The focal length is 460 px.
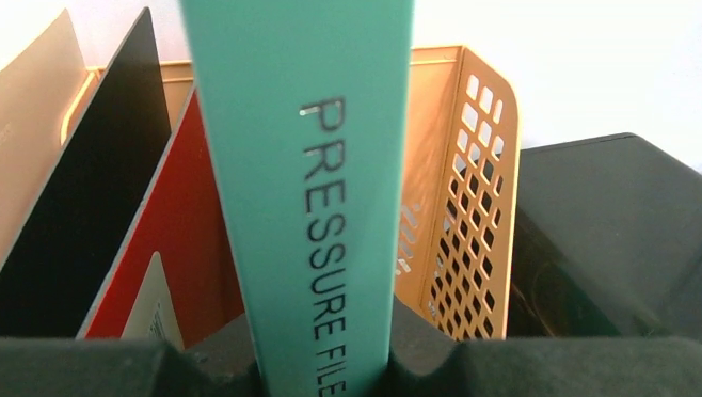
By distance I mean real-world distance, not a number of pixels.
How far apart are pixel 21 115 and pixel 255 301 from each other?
187 mm

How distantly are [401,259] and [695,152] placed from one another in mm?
524

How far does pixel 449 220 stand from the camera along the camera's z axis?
1.227ft

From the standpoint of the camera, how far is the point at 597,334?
255mm

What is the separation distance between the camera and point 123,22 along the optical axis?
0.291m

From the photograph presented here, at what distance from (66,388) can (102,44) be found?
31.7 cm

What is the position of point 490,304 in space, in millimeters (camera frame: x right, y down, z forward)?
(100, 77, 331)

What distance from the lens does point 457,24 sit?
39.1cm

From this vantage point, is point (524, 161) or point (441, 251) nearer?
point (524, 161)

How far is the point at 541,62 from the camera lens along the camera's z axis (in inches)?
17.90

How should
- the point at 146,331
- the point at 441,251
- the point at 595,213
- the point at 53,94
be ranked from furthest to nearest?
the point at 441,251 → the point at 595,213 → the point at 53,94 → the point at 146,331

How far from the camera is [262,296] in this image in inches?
2.40

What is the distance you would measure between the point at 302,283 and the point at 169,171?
89 millimetres

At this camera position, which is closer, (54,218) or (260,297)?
(260,297)

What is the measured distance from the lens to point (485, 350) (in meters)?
0.034

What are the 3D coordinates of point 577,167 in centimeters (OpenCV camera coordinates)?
(17.6, -2.4, 36.0)

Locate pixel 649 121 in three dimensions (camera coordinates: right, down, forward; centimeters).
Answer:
(37.4, -9.7, 58.2)

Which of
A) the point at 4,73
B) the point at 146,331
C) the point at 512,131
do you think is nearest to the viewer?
the point at 146,331

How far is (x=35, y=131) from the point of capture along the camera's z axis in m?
0.199

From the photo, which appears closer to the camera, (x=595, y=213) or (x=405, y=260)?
(x=595, y=213)

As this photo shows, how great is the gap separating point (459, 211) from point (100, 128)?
0.255m

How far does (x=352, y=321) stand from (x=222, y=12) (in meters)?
0.047

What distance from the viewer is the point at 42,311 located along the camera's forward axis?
11.9 centimetres
